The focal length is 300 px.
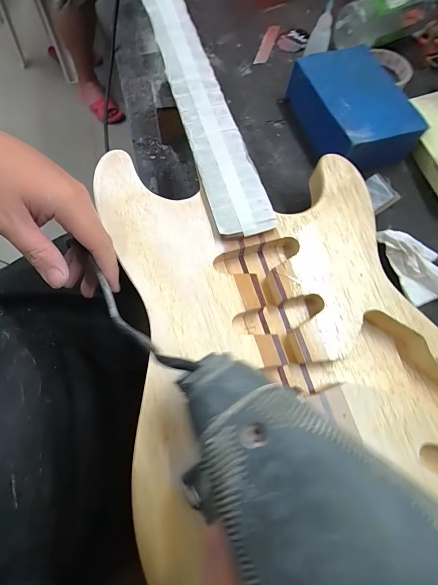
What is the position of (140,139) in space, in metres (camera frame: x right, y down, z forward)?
(-0.109, -0.210, 0.412)

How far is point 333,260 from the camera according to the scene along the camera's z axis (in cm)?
29.6

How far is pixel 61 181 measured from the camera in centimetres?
24.6

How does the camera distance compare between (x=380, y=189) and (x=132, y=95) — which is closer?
(x=380, y=189)

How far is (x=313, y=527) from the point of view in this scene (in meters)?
0.096

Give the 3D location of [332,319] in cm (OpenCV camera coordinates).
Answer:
(10.1, 2.5, 27.6)

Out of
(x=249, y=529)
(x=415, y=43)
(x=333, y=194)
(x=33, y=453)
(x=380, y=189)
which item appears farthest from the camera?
(x=415, y=43)

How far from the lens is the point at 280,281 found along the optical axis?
286 mm

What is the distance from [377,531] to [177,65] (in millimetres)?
429

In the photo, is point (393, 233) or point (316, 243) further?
point (393, 233)

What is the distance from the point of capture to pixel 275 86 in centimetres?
45.4

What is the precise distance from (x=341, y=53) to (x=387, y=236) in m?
0.274

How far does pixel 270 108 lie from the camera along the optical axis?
438mm

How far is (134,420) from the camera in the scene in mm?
368

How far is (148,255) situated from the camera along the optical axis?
28.3 cm

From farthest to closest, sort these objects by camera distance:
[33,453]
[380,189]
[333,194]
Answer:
1. [380,189]
2. [333,194]
3. [33,453]

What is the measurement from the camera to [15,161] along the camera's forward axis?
233mm

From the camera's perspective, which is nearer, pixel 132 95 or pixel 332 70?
pixel 332 70

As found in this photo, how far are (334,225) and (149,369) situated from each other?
22.4 cm

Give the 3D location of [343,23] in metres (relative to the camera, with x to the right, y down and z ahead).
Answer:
(0.189, -0.411, 0.473)

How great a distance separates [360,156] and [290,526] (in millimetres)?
391

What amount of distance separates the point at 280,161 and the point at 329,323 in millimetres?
245

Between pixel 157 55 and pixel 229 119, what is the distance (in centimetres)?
24.9
